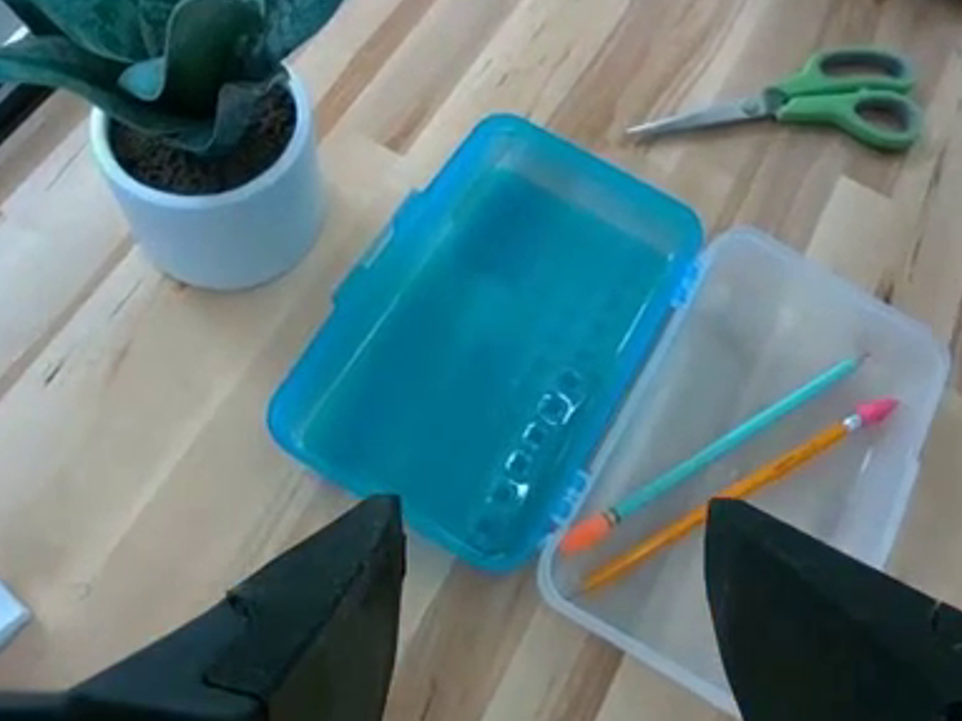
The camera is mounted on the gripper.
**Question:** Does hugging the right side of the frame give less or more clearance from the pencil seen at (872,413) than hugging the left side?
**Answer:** less

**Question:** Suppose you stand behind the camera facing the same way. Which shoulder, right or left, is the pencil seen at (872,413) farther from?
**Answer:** left

